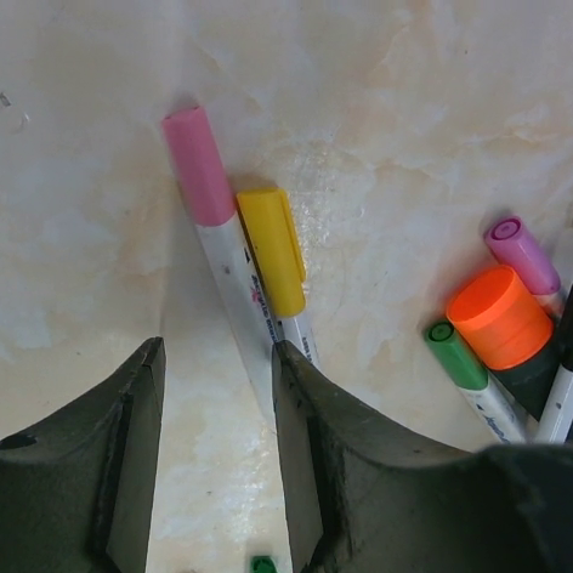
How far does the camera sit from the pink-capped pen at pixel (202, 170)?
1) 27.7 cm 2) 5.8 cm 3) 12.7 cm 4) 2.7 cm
3) 12.7 cm
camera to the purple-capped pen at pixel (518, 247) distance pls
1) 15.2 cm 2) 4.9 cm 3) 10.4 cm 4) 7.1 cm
1) 15.2 cm
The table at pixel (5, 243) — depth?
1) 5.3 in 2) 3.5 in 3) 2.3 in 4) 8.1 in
1) 5.3 in
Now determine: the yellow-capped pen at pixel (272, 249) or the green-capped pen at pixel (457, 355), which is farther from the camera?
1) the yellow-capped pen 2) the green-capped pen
2) the green-capped pen
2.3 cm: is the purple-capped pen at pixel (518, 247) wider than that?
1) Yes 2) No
2) No
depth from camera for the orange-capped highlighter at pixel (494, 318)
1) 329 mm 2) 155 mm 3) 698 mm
2) 155 mm
